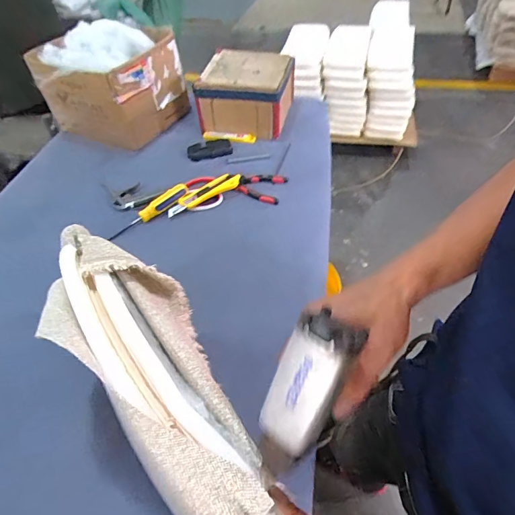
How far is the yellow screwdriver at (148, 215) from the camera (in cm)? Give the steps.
Edges: (110, 241), (187, 185)
Actual size across the line of sight: about 19.5 cm
Size in pixels = sqrt((187 - 110)^2 + (241 - 185)^2) = 95 px
Focal length: about 380 px
Depth = focal length * actual size / size in pixels = 380 * 19.5 / 95 = 78.0 cm
